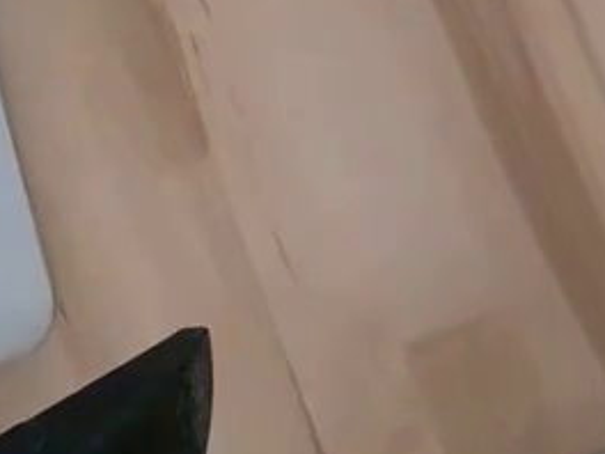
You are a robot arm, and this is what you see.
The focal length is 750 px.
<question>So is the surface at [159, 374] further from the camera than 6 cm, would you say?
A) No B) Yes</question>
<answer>B</answer>
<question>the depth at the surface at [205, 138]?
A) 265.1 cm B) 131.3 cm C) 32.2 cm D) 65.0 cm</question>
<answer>C</answer>
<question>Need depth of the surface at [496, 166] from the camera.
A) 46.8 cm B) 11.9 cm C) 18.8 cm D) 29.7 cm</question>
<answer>D</answer>
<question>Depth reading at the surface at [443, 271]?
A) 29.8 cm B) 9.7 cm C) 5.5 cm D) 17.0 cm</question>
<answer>A</answer>
